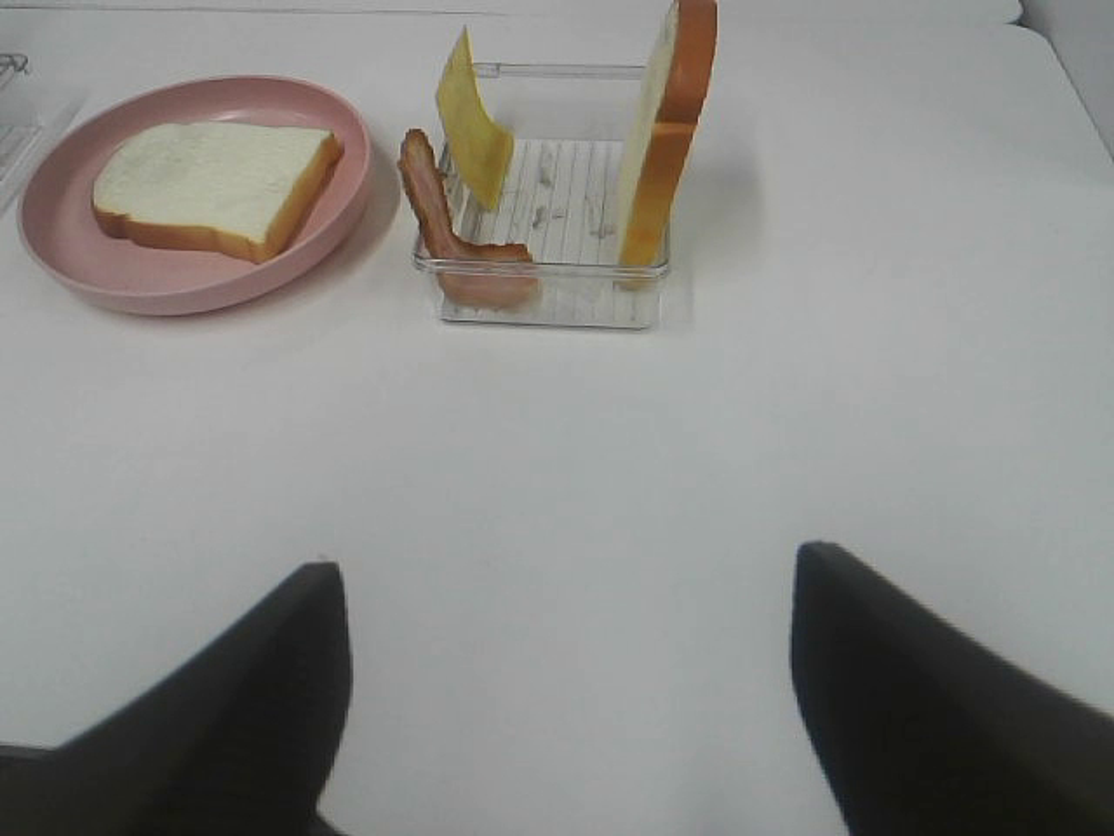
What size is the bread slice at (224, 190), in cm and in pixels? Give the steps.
Real size: about 13.0 cm
Opposite edges: (95, 181), (315, 197)
Size in the image = sqrt((315 - 95)^2 + (197 - 181)^2) = 221 px
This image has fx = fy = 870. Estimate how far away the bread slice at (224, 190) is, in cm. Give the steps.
Distance from the camera = focal length * real size / size in the image = 870 * 13.0 / 221 = 51.2 cm
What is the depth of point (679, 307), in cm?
48.4
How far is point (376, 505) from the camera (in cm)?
40.7
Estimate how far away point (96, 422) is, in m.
0.443
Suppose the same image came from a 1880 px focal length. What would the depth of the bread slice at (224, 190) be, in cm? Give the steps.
Distance from the camera = focal length * real size / size in the image = 1880 * 13.0 / 221 = 110.6 cm
